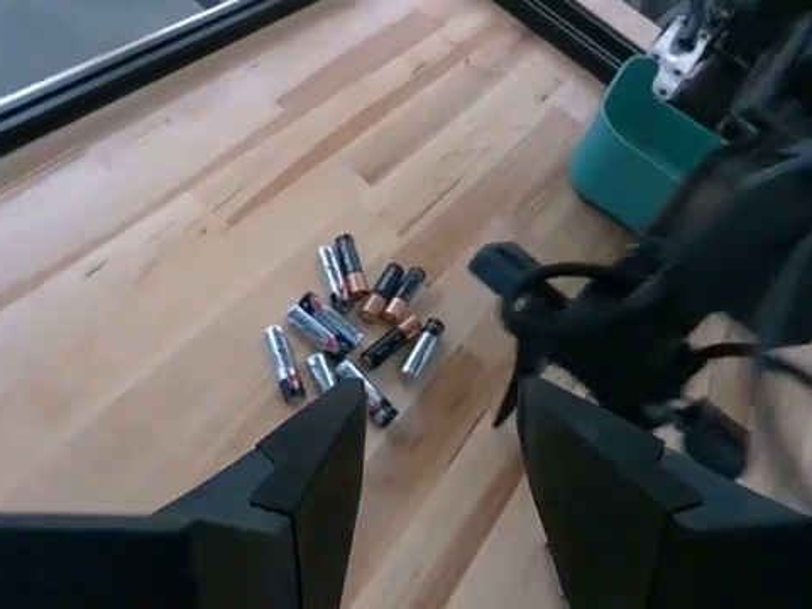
The gap from the gripper tips to the silver-and-black battery seen at column 420, row 356 is around twenty-seven centimetres.
